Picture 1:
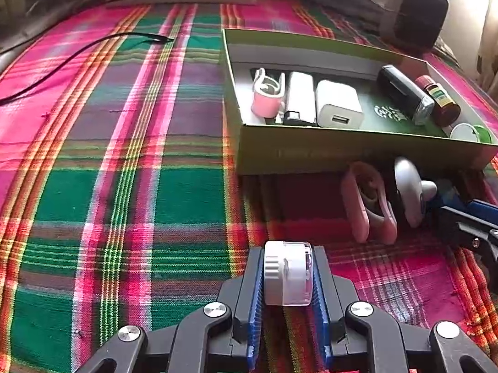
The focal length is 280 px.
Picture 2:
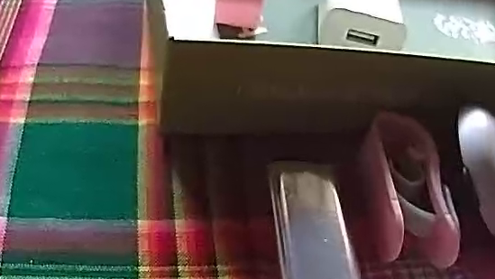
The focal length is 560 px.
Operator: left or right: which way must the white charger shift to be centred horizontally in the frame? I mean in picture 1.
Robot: Left.
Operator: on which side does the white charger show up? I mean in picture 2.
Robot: Right.
